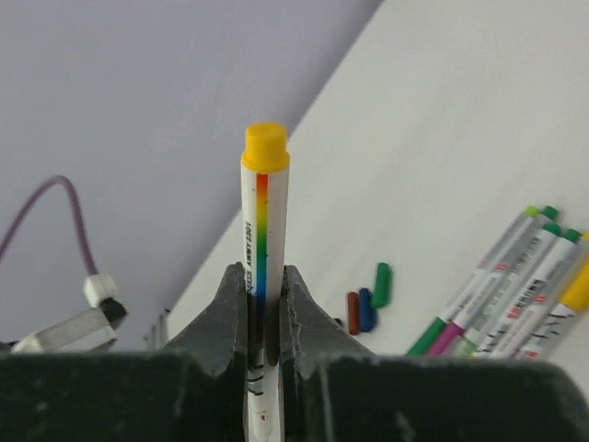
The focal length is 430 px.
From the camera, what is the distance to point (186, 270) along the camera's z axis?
0.826 m

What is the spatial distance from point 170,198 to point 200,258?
0.136 metres

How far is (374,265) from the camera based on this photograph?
0.410 m

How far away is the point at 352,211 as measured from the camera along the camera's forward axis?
19.20 inches

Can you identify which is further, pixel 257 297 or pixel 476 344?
pixel 476 344

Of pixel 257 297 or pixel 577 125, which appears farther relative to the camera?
pixel 577 125

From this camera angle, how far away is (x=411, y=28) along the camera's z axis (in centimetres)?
59.9

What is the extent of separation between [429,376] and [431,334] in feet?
0.969

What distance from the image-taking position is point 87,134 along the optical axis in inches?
27.03

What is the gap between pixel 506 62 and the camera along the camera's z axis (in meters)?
0.408

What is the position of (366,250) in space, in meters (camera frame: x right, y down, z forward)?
(0.071, 0.029, 0.432)

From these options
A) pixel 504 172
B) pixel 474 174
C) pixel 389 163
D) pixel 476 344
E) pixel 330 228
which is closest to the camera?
pixel 476 344

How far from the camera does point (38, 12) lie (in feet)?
1.993

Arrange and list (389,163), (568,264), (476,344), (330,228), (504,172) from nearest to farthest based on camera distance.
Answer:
1. (568,264)
2. (476,344)
3. (504,172)
4. (389,163)
5. (330,228)

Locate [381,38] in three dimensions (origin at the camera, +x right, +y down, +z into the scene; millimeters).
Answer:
(132, -279, 661)

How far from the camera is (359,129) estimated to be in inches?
22.45

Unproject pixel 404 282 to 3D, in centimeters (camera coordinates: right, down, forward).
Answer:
(9.3, 5.3, 36.9)

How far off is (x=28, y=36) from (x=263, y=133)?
0.706 m

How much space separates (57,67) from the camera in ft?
2.099

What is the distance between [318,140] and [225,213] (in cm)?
24.9

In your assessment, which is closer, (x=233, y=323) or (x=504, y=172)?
(x=233, y=323)

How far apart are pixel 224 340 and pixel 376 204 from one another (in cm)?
39.2

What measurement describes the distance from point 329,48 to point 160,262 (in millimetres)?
500
